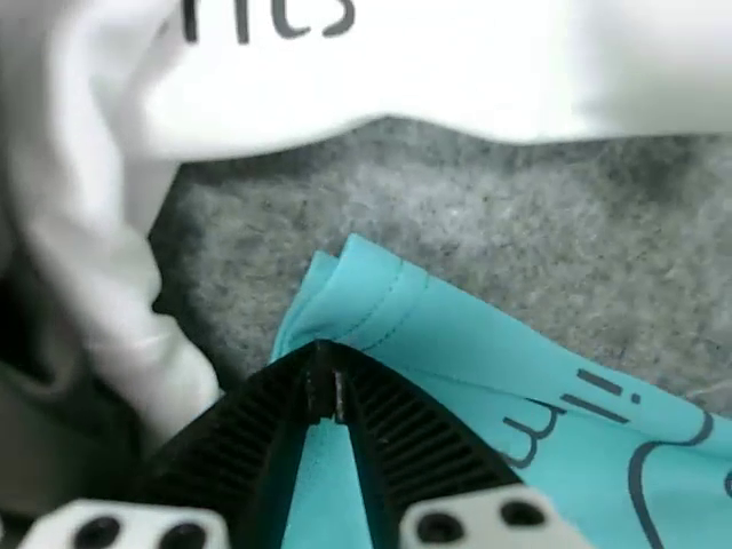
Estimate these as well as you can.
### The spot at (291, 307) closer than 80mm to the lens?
No

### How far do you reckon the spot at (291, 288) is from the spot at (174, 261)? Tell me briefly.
The distance is about 28mm.

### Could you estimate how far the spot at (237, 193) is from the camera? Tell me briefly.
About 119mm from the camera.

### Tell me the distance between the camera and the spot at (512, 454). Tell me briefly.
The depth is 134mm.

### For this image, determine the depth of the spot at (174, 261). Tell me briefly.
The spot at (174, 261) sits about 123mm away.

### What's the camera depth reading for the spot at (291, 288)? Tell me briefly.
Estimated at 127mm.

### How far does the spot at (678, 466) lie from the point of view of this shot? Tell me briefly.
I'd estimate 138mm.

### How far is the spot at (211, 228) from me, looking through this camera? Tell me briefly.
Its depth is about 121mm.

